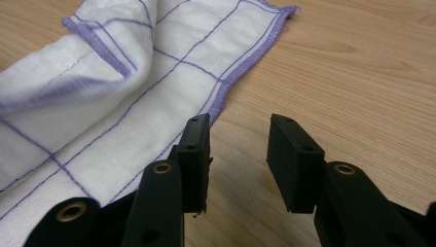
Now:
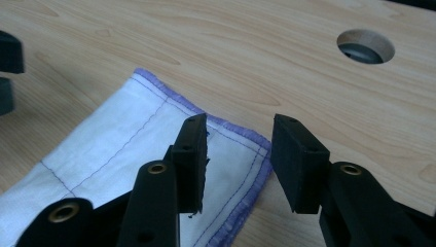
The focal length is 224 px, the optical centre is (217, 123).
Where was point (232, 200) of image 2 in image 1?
[263, 38]
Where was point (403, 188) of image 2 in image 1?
[406, 30]
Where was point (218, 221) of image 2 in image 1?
[252, 50]
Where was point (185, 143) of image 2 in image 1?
on the gripper
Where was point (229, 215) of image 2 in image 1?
[261, 46]
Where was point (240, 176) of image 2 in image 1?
[268, 25]
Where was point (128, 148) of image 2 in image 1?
[173, 13]
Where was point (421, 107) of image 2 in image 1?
out of view
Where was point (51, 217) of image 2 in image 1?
on the gripper
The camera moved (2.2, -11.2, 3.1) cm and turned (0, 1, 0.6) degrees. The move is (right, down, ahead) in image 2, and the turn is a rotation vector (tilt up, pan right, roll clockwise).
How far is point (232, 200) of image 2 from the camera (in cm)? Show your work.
In image 1: (263, 38)
Lens distortion: small
Corrected for the turn = (263, 38) rotated by (0, -1, -0.6) degrees = (258, 38)
Disparity in y = 38 - 200 = -162 px
Pixels from centre = 38 - 123 = -85 px
Depth = (focal length * move down - pixels from centre * move ahead) / disparity = (224 * (-11.2) - (-85) * 3.1) / (-162) = (-2508.8 - (-263.5)) / (-162) = -2245.3 / (-162) = 13.9 cm
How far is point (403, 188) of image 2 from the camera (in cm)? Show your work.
In image 1: (406, 30)
Lens distortion: small
Corrected for the turn = (406, 30) rotated by (0, -1, -0.6) degrees = (398, 29)
Disparity in y = 29 - 188 = -159 px
Pixels from centre = 29 - 123 = -94 px
Depth = (focal length * move down - pixels from centre * move ahead) / disparity = (224 * (-11.2) - (-94) * 3.1) / (-159) = (-2508.8 - (-291.4)) / (-159) = -2217.4 / (-159) = 13.9 cm
